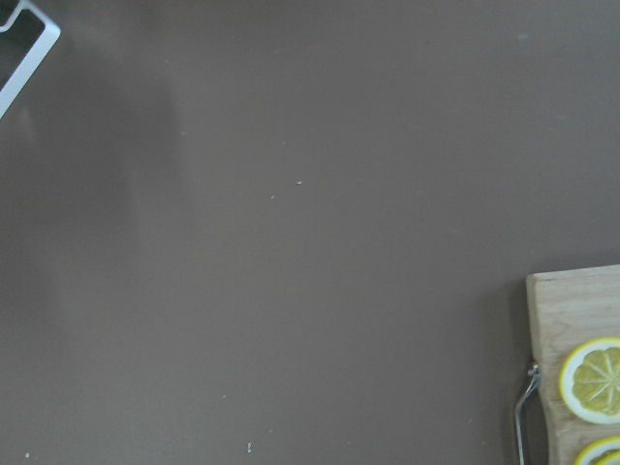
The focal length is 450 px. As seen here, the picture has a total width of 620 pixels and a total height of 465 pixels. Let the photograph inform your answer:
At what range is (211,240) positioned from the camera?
333mm

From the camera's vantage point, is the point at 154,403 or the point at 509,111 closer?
the point at 509,111

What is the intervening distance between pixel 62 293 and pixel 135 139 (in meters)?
0.134

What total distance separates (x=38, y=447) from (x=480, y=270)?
0.376 m

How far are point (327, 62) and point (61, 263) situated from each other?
0.251 m

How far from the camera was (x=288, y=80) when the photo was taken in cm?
31.4

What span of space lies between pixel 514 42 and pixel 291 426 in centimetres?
31.4

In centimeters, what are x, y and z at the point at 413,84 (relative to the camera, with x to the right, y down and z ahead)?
(7.0, -10.2, 30.6)

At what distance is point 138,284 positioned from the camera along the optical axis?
1.123 ft

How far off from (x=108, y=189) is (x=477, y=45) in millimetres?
280

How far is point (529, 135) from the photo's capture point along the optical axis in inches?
11.87

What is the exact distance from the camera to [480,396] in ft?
1.059

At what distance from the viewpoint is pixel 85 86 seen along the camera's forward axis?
1.083ft

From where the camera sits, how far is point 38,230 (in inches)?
13.63

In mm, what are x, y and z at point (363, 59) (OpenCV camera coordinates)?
(36, -120, 307)

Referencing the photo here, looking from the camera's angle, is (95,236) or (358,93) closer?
(358,93)

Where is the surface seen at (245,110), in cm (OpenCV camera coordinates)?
(-4.6, -8.8, 32.0)

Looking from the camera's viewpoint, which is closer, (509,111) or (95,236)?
(509,111)

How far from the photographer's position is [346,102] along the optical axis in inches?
12.27

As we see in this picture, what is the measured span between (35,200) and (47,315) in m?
0.090

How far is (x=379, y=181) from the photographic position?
315 millimetres
